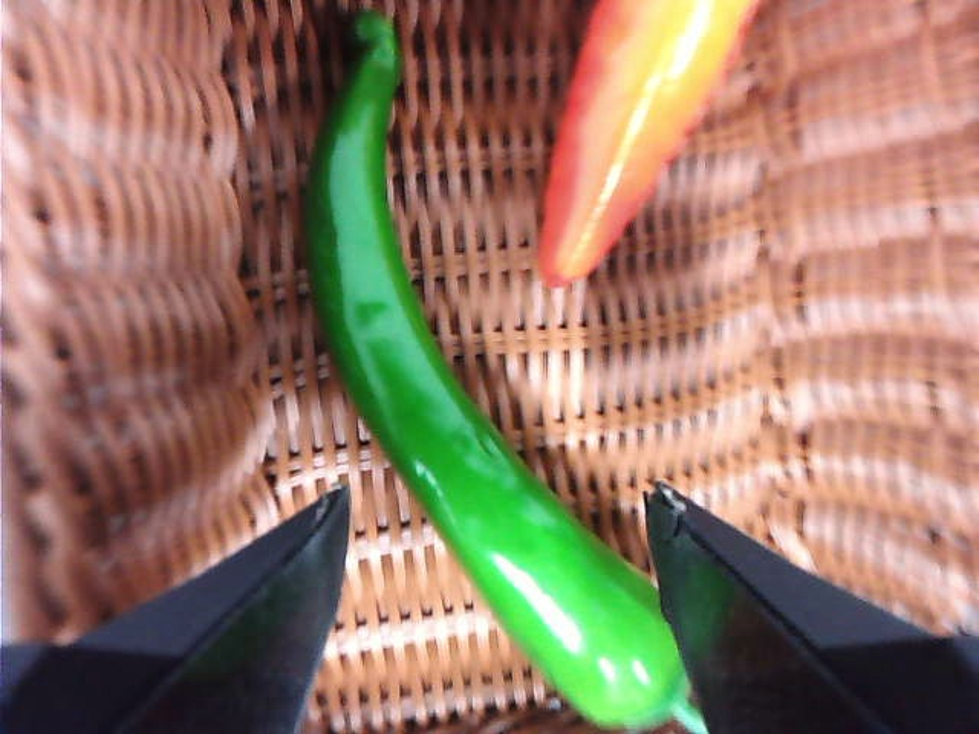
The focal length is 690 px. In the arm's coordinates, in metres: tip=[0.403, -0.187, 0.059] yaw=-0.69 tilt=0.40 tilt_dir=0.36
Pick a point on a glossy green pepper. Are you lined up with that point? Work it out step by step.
Glossy green pepper: at (444, 444)
Spot straight below the gripper: (488, 495)
Offset right in the picture ≈ -0.009 m
Offset up in the picture ≈ 0.011 m
Picture right, in the arm's axes = (cos(yaw), sin(yaw)) = (cos(-0.69), sin(-0.69)) = (0.771, -0.637)
Picture up, in the arm's axes = (-sin(yaw), cos(yaw)) = (0.637, 0.771)
Move = offset right × picture right + offset up × picture up = -0.009 × (0.771, -0.637) + 0.011 × (0.637, 0.771) = (0.000, 0.014) m
New position = tip + move = (0.403, -0.187) + (0.000, 0.014) = (0.403, -0.173) m
Length of the move = √(0.000² + 0.014²) = 0.014 m
Lined up (within 0.02 m)? 0.014 < 0.02, so yes
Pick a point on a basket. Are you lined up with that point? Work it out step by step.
Basket: at (138, 306)
Spot straight below the gripper: (488, 495)
Offset right in the picture ≈ -0.064 m
Offset up in the picture ≈ 0.039 m
Picture right, in the arm's axes = (cos(yaw), sin(yaw)) = (cos(-0.69), sin(-0.69)) = (0.771, -0.637)
Picture up, in the arm's axes = (-sin(yaw), cos(yaw)) = (0.637, 0.771)
Move = offset right × picture right + offset up × picture up = -0.064 × (0.771, -0.637) + 0.039 × (0.637, 0.771) = (-0.025, 0.071) m
New position = tip + move = (0.403, -0.187) + (-0.025, 0.071) = (0.378, -0.116) m
Length of the move = √((-0.025)² + 0.071²) = 0.075 m
Lined up (within 0.02 m)? 0.075 ≥ 0.02, so no
